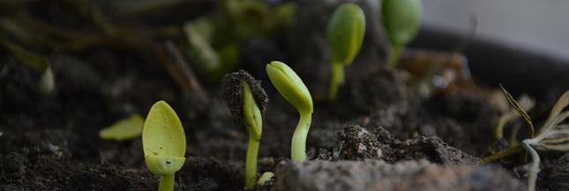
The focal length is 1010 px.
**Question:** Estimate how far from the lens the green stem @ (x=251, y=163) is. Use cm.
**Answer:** 35 centimeters

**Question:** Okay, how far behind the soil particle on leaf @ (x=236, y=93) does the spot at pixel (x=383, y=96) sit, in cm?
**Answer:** 12 centimeters

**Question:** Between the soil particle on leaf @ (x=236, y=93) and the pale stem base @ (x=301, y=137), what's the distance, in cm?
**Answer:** 3 centimeters

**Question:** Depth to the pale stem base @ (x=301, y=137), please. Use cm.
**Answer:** 34 centimeters

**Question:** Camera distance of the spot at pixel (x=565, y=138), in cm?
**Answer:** 37 centimeters

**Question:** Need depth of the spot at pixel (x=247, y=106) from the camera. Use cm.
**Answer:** 34 centimeters

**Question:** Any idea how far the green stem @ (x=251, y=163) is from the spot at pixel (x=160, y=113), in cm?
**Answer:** 4 centimeters

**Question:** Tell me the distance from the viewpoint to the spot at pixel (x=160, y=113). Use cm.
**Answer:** 33 centimeters

